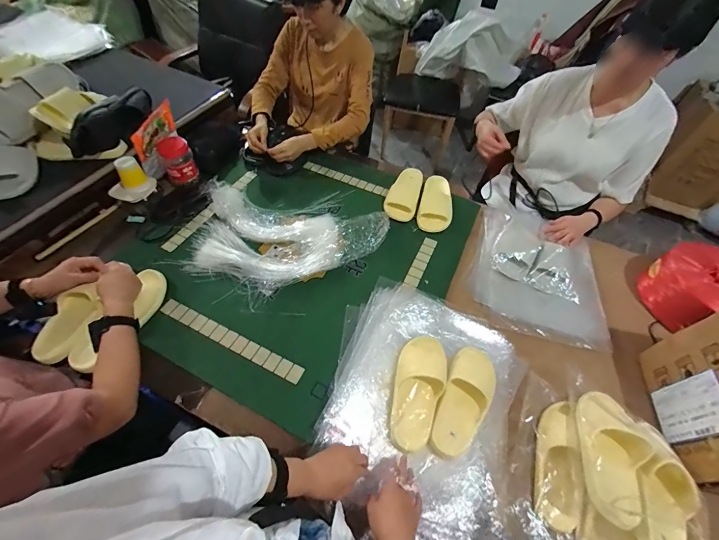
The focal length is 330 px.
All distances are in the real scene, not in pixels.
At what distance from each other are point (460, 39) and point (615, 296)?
1.461 meters

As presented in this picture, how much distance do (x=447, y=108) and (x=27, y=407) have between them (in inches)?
83.11

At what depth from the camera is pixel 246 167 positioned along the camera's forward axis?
109.8 centimetres

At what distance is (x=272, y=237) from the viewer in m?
0.914

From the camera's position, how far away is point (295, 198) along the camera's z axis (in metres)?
1.024

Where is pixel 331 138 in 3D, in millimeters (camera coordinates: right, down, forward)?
(-94, -446, 1107)

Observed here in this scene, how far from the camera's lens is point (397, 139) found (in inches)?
82.44

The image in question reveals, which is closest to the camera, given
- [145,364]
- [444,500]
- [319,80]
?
[444,500]

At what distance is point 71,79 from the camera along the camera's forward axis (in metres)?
0.955

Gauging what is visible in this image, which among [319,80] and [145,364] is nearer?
[145,364]

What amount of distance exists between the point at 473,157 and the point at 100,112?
74.35 inches

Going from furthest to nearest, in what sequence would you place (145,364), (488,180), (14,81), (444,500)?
(488,180), (14,81), (145,364), (444,500)

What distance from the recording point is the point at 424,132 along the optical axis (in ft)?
6.697

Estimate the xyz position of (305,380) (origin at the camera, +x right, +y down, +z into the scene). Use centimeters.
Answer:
(-11.9, 24.1, 71.5)

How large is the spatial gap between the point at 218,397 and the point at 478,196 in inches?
45.23

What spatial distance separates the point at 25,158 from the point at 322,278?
80.4 cm

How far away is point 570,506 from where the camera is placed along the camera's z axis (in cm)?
55.1

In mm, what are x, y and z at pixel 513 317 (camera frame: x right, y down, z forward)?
(383, 117, 815)

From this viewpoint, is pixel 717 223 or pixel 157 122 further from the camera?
pixel 717 223

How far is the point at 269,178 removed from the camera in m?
1.062

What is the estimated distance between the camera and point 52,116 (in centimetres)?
82.5

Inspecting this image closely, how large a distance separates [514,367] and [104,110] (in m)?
1.225
